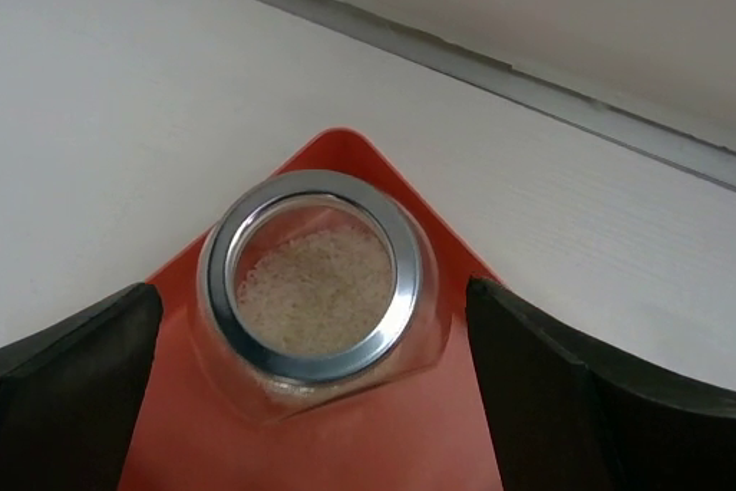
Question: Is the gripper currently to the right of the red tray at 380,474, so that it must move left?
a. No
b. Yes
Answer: a

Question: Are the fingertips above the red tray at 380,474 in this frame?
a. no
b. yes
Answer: b

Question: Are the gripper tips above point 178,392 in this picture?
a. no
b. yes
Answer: b

